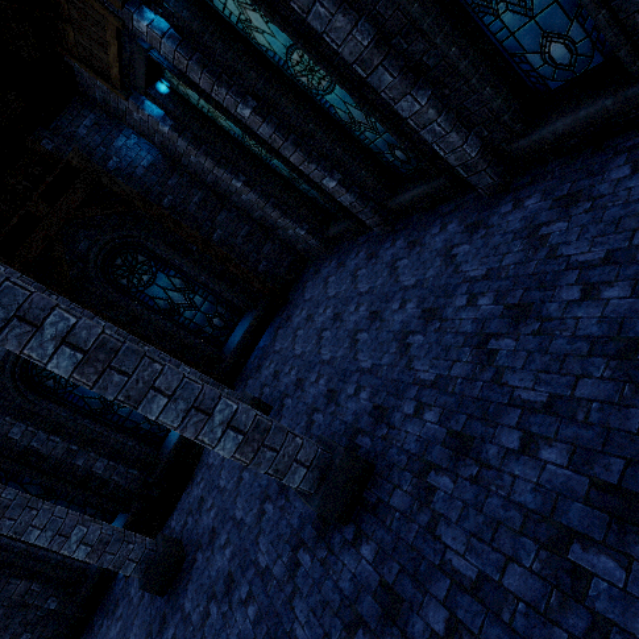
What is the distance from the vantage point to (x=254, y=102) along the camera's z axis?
7.44 metres

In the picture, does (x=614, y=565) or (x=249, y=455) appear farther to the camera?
(x=249, y=455)

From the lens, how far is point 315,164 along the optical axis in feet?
25.8

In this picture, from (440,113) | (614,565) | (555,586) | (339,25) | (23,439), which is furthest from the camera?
(23,439)

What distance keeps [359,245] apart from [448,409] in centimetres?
604

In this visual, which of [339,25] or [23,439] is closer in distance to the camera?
[339,25]

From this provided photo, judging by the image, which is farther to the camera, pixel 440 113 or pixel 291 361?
pixel 291 361

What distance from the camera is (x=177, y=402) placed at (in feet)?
13.4

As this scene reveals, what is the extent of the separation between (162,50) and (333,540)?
7.87 m

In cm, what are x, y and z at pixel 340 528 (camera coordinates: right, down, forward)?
(25, 235, 474)

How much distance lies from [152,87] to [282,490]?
838 centimetres

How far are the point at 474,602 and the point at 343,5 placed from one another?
19.6 ft

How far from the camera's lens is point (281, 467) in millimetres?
4451

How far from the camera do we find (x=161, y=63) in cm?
782

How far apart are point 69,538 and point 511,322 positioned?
302 inches

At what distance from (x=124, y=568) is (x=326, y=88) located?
8716 mm

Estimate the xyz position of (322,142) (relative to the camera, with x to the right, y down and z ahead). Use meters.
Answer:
(0.07, -3.17, 7.56)

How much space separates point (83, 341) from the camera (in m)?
3.79

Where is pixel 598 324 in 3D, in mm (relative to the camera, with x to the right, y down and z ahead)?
(2361, 43, 3415)

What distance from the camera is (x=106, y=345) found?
3.86 meters

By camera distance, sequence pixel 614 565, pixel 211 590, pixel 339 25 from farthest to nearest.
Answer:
pixel 211 590 > pixel 339 25 > pixel 614 565

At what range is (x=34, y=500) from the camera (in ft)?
24.0

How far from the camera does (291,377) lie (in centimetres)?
859
